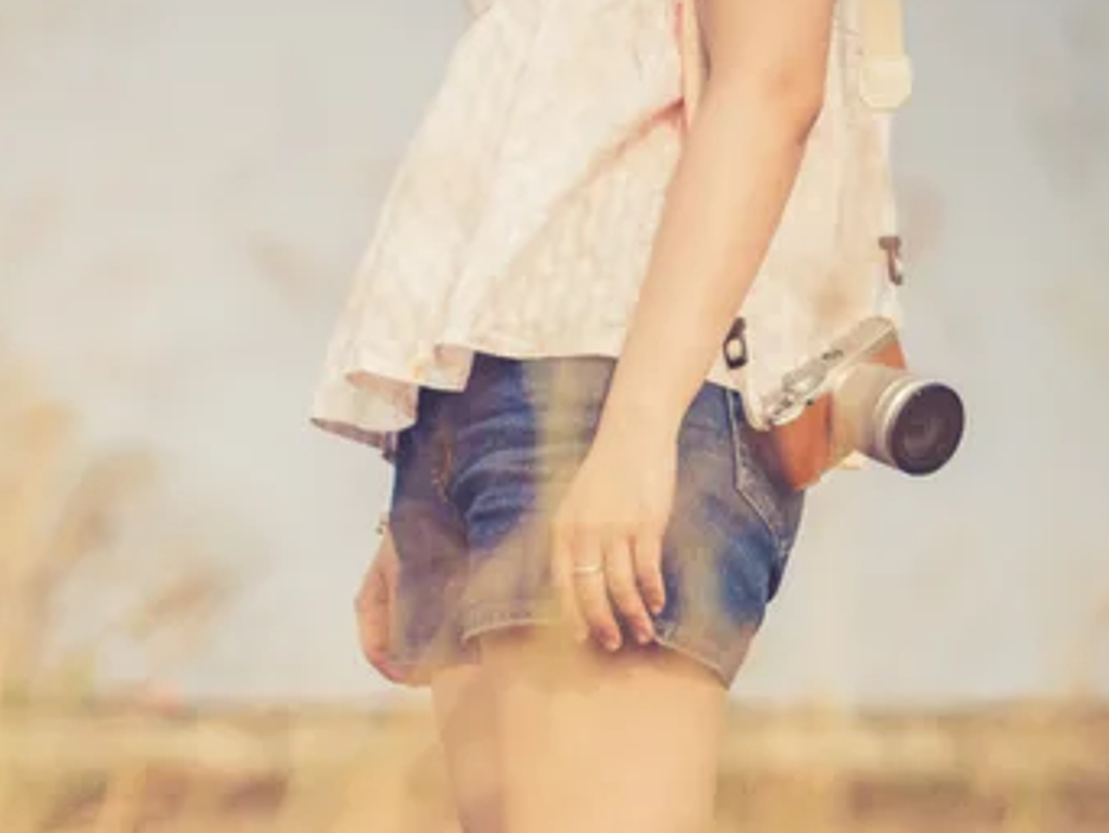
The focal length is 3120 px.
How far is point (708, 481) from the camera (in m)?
2.06
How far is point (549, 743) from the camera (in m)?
2.06
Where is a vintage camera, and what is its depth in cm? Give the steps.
Pixel: (860, 410)
Endpoints: (750, 419), (964, 403)
Size in the image = sqrt((964 - 750)**2 + (419 - 403)**2) = 215 px
Real size ~ 14.4 cm
Depth = focal length * real size / size in the image = 3120 * 14.4 / 215 = 209.0 cm
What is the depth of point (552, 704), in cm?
206.6
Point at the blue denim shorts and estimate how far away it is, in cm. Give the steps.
Pixel: (517, 491)
Endpoints: (393, 504), (796, 533)
Size in the image = sqrt((796 - 393)**2 + (533 - 504)**2) = 404 px
Real size ~ 27.2 cm
Depth = focal length * real size / size in the image = 3120 * 27.2 / 404 = 210.1 cm
